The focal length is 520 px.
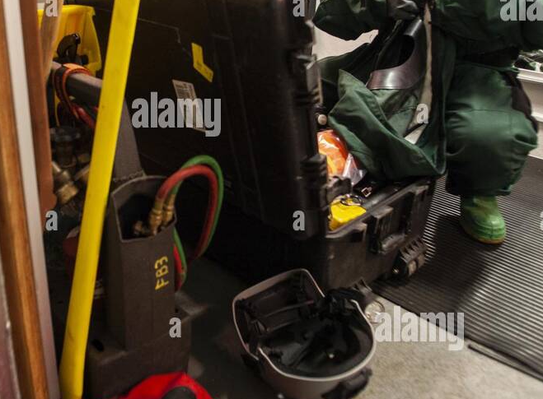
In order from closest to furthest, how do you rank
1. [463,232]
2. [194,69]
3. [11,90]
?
[11,90] < [194,69] < [463,232]

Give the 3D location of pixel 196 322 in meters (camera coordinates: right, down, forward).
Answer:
(-0.19, 0.29, 1.27)

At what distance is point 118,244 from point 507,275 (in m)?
1.17

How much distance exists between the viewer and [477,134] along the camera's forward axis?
1.59m

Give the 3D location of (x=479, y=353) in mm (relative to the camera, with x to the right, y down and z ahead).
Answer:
(445, 336, 1299)

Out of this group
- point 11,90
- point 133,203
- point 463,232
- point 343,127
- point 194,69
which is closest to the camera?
point 11,90

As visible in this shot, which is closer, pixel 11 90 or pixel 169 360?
pixel 11 90

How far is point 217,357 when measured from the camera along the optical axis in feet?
3.83

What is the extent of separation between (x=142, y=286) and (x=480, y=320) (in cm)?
89

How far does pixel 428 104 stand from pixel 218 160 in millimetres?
699

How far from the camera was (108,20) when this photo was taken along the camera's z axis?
1231 millimetres

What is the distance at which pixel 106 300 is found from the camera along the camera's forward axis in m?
0.93

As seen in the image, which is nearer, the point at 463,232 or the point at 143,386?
the point at 143,386

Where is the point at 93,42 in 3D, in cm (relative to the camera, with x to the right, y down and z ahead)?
(-49, -43, 133)

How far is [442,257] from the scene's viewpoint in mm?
1645

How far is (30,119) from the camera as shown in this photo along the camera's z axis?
2.17ft

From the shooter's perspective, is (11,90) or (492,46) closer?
(11,90)

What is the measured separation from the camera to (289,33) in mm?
876

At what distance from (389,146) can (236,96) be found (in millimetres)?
524

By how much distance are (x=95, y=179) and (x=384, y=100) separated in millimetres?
987

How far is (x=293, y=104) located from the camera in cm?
95

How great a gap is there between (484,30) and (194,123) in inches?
32.4

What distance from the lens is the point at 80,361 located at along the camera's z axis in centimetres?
84
